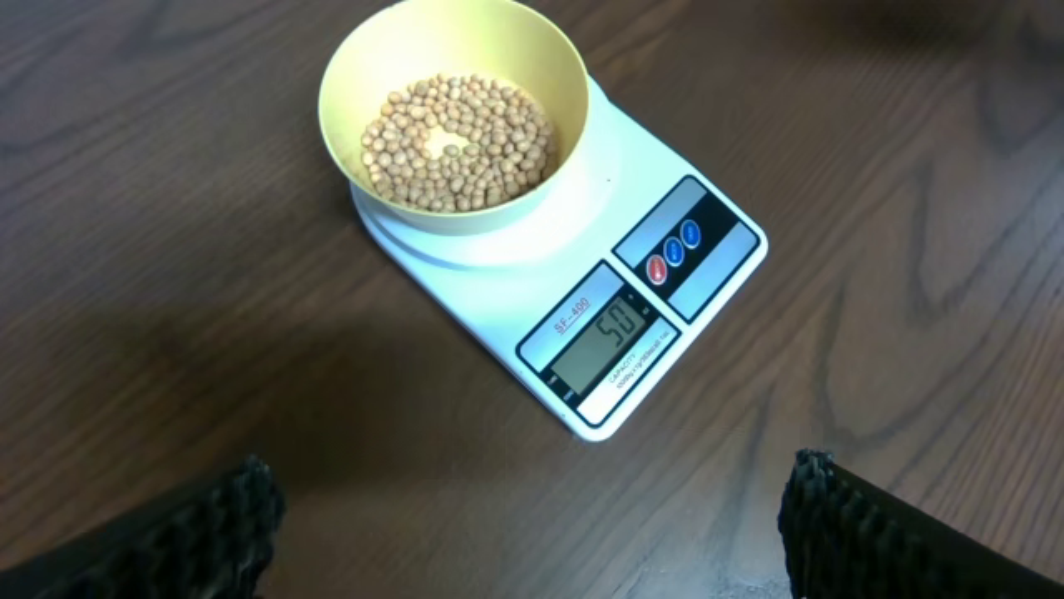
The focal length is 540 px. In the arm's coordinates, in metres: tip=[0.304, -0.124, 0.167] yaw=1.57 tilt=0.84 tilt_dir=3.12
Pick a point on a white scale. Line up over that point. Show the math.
White scale: at (586, 290)
Where the gripper would land: (523, 509)
Offset right in the picture: about 0.030 m
Offset up in the picture: about 0.104 m
Picture right, in the arm's axes = (cos(yaw), sin(yaw)) = (cos(1.57), sin(1.57)) = (0.001, 1.000)
Picture up, in the arm's axes = (-sin(yaw), cos(yaw)) = (-1.000, 0.001)
Move = offset right * picture right + offset up * picture up = 0.030 * (0.001, 1.000) + 0.104 * (-1.000, 0.001) = (-0.104, 0.030) m
Target = tip + move = (0.304, -0.124) + (-0.104, 0.030) = (0.200, -0.094) m
Distance to move = sqrt((-0.104)^2 + 0.030^2) = 0.108 m
Lined up before moving (within 0.02 m)? 0.108 >= 0.02, so no
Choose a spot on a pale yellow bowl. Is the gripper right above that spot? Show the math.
Pale yellow bowl: at (489, 39)
Where the gripper would land: (523, 509)
Offset right in the picture: about -0.022 m
Offset up in the picture: about 0.225 m
Picture right, in the arm's axes = (cos(yaw), sin(yaw)) = (cos(1.57), sin(1.57)) = (0.001, 1.000)
Picture up, in the arm's axes = (-sin(yaw), cos(yaw)) = (-1.000, 0.001)
Move = offset right * picture right + offset up * picture up = -0.022 * (0.001, 1.000) + 0.225 * (-1.000, 0.001) = (-0.225, -0.022) m
Target = tip + move = (0.304, -0.124) + (-0.225, -0.022) = (0.079, -0.146) m
Distance to move = sqrt((-0.225)^2 + (-0.022)^2) = 0.226 m
Lined up (within 0.02 m)? 0.226 >= 0.02, so no
